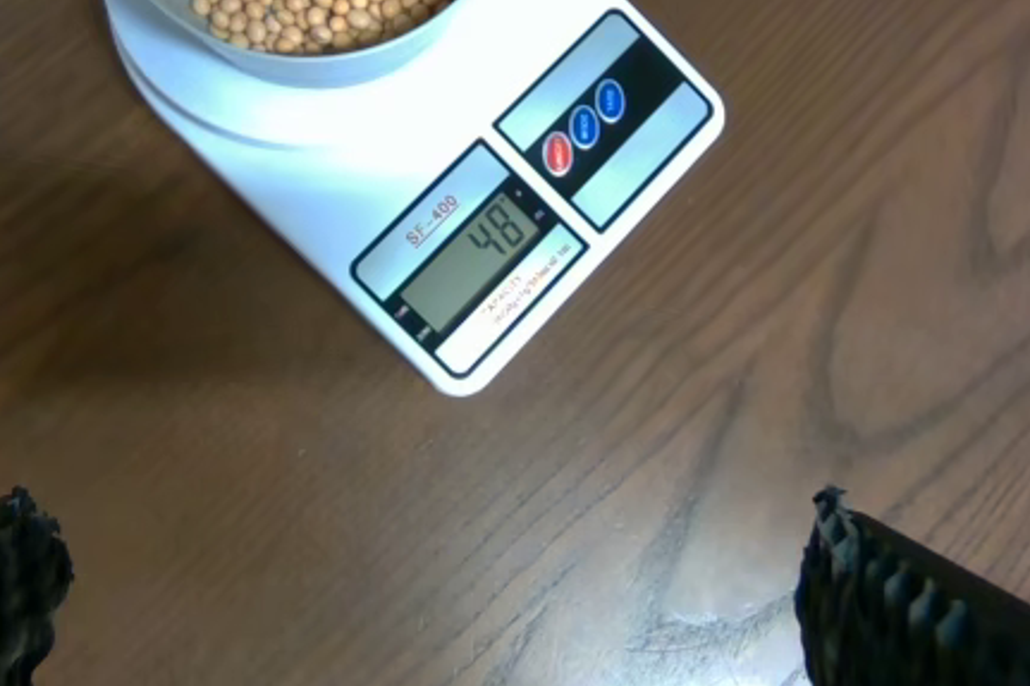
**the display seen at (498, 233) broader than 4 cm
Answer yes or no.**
no

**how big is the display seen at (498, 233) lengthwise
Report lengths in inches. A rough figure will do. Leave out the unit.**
2

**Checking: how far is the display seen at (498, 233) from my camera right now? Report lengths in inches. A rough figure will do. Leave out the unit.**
11

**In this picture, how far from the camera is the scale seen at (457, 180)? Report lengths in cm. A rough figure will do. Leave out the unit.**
27

